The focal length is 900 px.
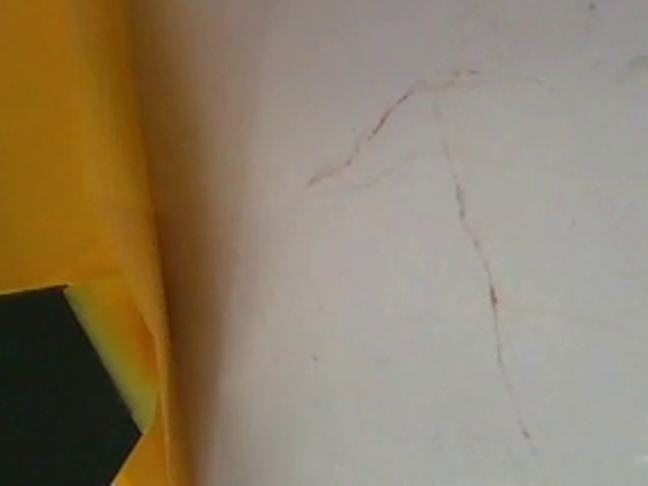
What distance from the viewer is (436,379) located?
0.16 meters

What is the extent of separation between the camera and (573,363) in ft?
0.44

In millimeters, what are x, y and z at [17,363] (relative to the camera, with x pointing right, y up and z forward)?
(-59, -23, 174)

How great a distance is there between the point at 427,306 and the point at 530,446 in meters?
0.03

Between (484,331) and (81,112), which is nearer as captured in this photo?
(484,331)

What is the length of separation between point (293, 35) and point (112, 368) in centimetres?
7.8

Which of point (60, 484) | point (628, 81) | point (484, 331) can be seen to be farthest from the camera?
point (60, 484)

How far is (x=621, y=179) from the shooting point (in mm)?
120

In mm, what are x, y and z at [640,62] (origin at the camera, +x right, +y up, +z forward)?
(40, 23, 113)

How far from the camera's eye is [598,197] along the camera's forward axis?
0.405 feet

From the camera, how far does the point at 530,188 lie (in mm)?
132

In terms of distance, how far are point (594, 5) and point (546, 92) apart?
0.55 inches

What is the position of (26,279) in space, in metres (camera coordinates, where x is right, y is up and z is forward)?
(-0.073, -0.009, 0.222)

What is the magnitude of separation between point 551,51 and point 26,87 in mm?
131

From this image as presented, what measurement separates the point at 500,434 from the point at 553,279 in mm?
32

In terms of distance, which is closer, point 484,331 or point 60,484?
point 484,331

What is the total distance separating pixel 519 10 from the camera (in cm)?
12.5

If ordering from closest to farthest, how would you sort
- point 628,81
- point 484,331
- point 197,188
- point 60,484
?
point 628,81 < point 484,331 < point 60,484 < point 197,188

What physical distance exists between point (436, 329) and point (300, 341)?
0.04 metres

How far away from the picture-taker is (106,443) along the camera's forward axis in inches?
7.29

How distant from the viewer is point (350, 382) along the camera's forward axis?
0.581 ft

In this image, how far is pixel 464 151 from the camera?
13.9 cm

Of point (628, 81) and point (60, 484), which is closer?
point (628, 81)
